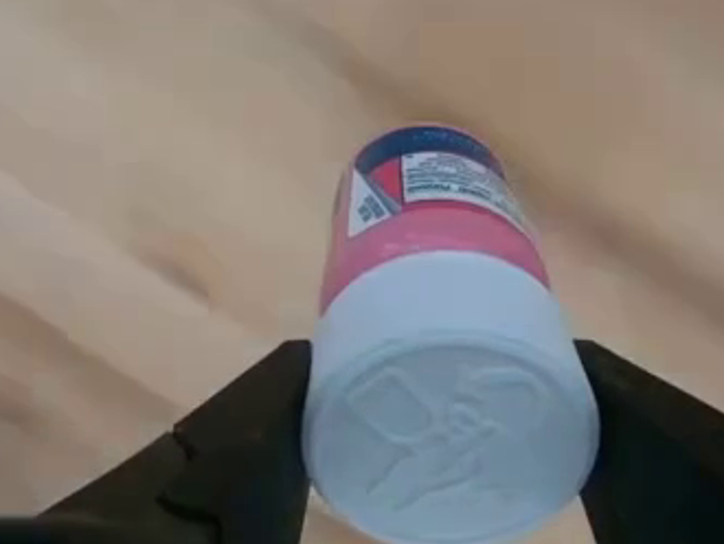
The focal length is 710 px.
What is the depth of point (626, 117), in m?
0.186
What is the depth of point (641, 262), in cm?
19.8
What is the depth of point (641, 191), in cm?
19.2
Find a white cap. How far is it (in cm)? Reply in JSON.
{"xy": [450, 437], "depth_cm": 8.7}
